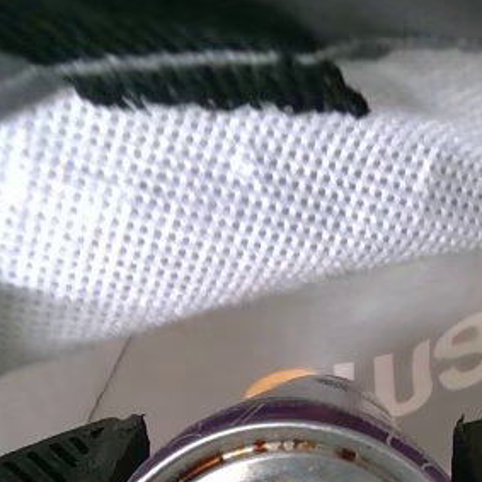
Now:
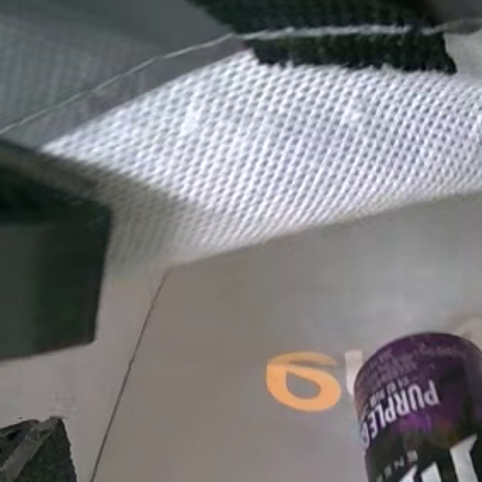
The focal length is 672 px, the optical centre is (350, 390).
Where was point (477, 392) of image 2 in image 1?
out of view
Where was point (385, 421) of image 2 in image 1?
hidden
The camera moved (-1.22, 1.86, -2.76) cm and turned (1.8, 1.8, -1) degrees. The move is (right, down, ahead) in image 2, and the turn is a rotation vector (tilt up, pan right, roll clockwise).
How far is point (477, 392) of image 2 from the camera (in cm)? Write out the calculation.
Same point in image 1: out of view, so can't triangulate
Estimated depth ≈ 24.4 cm
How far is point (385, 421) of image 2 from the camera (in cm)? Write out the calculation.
Same point in image 1: hidden, so can't triangulate
Estimated depth ≈ 24.4 cm
